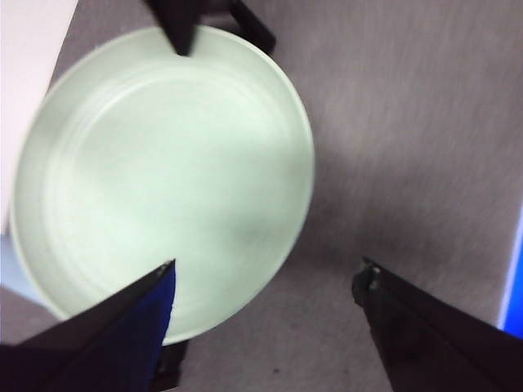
fingertip plane to the green plate at (163, 180) ... 14.1 cm
hand lateral shift for the green plate at (163, 180) ... 7.3 cm to the left
